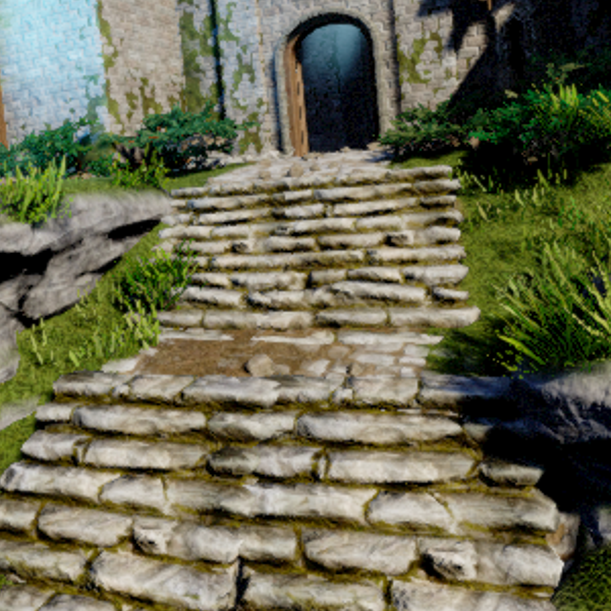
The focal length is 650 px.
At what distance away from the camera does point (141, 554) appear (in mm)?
5718

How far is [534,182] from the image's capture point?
9.51 metres

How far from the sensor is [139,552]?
574 centimetres

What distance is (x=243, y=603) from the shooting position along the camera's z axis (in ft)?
17.6

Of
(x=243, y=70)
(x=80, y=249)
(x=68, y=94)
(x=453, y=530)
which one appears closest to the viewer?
(x=453, y=530)

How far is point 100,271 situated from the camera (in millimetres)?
9026

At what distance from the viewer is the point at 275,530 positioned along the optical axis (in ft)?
18.6

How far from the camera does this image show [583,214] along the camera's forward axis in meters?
8.53

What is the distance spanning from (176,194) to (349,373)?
5.17 meters

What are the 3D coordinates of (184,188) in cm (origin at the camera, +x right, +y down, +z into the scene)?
(-214, -206, 1099)

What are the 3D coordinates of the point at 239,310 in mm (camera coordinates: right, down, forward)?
(-903, 25, 8500)

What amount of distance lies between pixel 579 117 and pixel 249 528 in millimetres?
6658

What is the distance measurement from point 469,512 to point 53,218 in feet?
18.2

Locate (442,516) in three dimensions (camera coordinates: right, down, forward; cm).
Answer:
(99, 156, 553)

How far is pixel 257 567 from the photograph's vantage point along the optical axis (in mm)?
5541

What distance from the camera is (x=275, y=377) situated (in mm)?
6885

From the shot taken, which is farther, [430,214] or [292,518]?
[430,214]

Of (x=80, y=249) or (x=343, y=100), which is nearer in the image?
(x=80, y=249)

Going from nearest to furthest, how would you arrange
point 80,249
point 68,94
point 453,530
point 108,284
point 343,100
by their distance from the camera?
point 453,530, point 80,249, point 108,284, point 68,94, point 343,100

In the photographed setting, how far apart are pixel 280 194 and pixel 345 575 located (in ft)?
19.4

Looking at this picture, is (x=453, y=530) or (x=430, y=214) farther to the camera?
(x=430, y=214)

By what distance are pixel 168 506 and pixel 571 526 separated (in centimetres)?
321

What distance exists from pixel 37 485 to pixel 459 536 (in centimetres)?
375
